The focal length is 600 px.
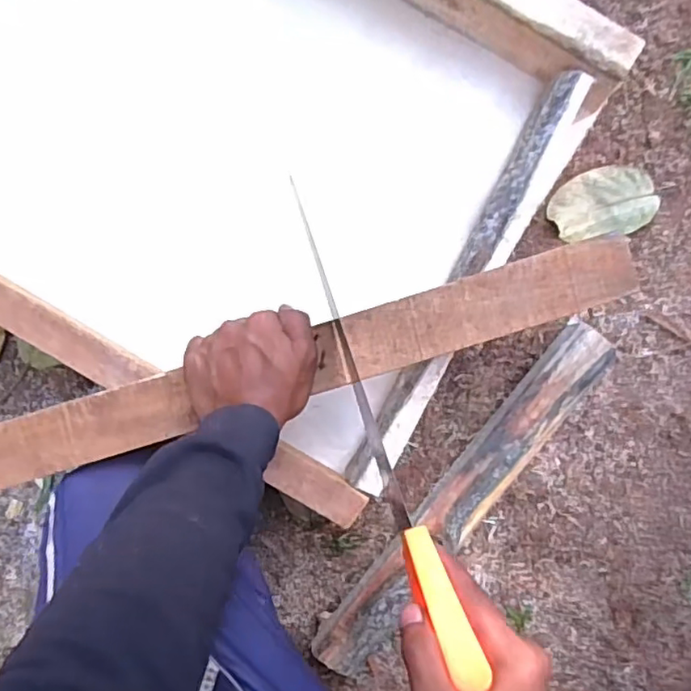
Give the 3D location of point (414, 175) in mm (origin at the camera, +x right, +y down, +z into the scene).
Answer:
(73, -173, 676)

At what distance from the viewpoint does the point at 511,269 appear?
517 mm

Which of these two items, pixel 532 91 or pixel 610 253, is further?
pixel 532 91

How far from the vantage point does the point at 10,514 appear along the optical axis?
646 millimetres

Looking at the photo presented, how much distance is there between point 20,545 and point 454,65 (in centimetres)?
68.1

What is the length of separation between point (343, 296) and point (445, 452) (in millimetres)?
209

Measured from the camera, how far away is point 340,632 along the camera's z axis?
22.89 inches

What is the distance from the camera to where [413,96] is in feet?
2.161

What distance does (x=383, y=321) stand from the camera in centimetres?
51.6

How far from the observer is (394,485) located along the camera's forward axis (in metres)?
0.631

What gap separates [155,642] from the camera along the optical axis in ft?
0.832

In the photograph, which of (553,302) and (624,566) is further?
(624,566)

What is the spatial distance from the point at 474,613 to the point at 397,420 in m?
0.231

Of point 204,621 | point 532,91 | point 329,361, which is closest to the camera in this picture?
point 204,621

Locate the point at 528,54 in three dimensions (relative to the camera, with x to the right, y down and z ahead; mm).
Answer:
(168, -259, 599)

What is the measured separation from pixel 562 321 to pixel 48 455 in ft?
1.674

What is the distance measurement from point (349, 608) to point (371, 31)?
1.898 ft

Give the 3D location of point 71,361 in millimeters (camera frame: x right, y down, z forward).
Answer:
(-250, 19, 553)

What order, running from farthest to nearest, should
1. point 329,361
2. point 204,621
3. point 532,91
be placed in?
point 532,91, point 329,361, point 204,621

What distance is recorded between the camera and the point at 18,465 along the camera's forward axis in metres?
0.508

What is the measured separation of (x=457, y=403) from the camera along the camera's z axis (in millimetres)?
634

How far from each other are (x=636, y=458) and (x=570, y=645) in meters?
0.212

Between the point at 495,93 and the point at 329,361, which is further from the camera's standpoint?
the point at 495,93
